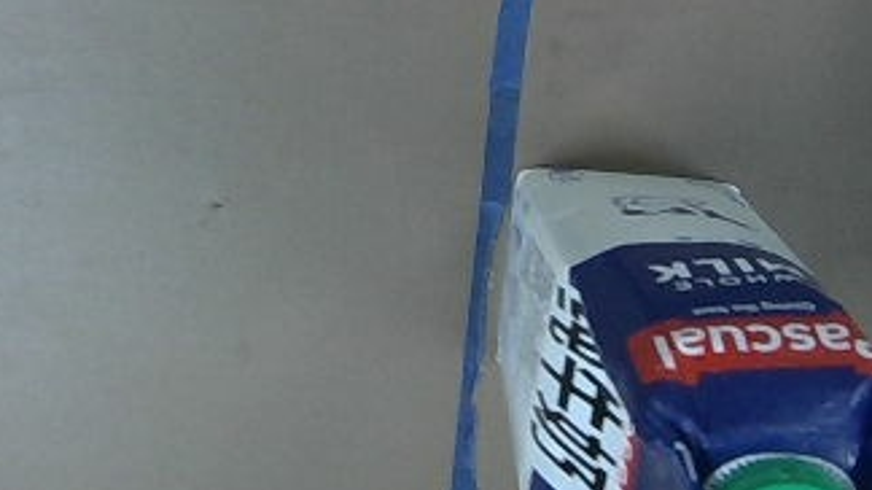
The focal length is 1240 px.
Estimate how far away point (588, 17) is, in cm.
40.6
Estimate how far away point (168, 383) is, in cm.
43.4
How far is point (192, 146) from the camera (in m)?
0.413
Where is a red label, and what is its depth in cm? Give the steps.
Position in the image: (690, 351)
Opposite edges: (630, 354), (867, 341)
Size in pixels = √((867 - 630)² + (354 - 341)²) = 237 px
Real size ≈ 5.0 cm
Depth = focal length × real size / size in pixels = 1240 × 5.0 / 237 = 26.2 cm
